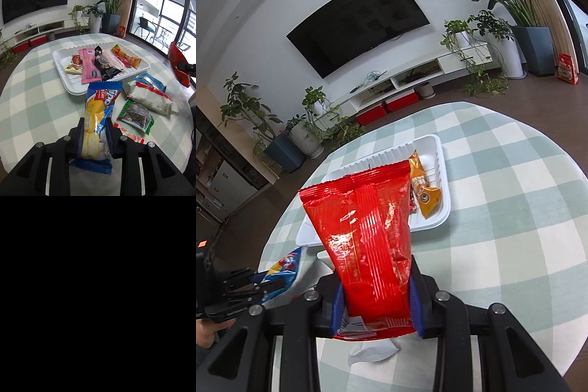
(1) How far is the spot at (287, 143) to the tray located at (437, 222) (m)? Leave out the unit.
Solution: 2.55
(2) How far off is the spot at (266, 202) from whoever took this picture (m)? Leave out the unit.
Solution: 2.37
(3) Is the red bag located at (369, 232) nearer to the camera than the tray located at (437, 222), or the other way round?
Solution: red bag
